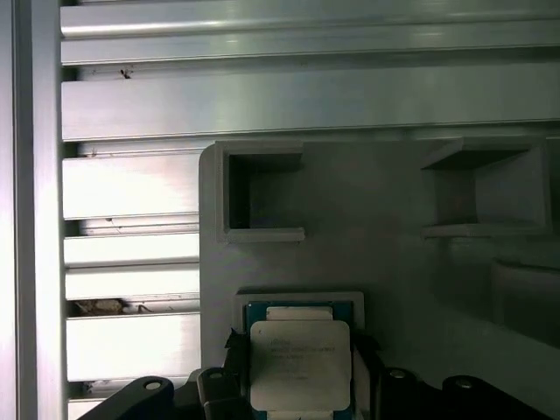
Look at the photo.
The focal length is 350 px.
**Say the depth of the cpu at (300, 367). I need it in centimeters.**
I'd estimate 14.6 centimeters.

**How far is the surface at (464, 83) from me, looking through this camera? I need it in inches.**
The camera is 7.0 inches from the surface at (464, 83).

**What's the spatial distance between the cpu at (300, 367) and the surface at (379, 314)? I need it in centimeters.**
It's about 4.7 centimeters.

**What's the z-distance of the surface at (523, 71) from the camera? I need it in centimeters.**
I'd estimate 17.8 centimeters.

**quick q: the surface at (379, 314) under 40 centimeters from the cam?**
Yes.

